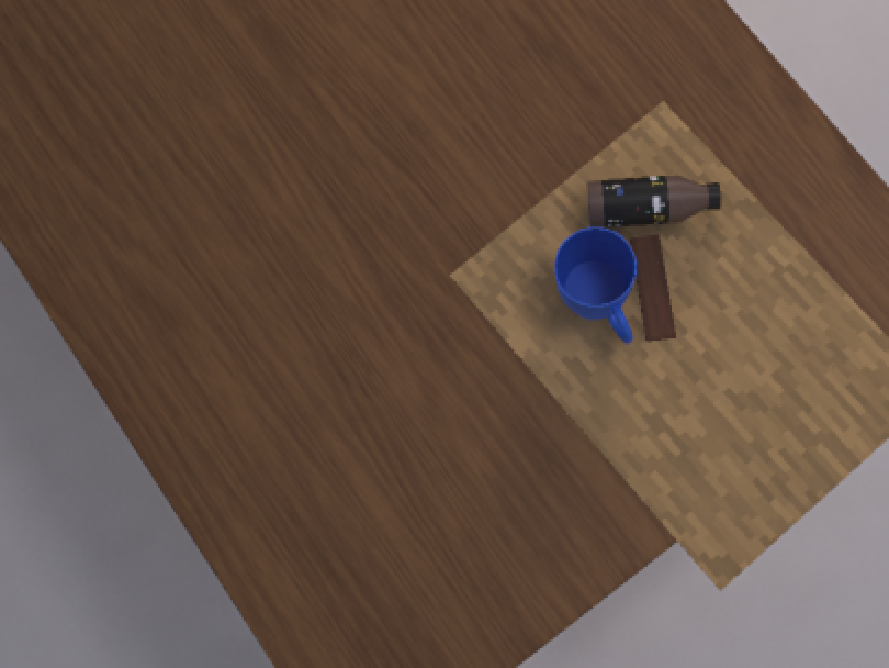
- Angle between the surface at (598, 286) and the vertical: 90 degrees
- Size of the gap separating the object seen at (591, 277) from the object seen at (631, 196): 2.6 centimetres
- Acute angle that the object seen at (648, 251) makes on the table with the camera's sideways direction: 84 degrees
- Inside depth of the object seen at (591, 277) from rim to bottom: 9.6 centimetres
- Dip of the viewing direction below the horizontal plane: 76 degrees
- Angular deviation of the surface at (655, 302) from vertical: 89 degrees
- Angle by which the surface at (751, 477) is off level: 0 degrees
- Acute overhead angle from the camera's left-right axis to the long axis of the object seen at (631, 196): 2 degrees
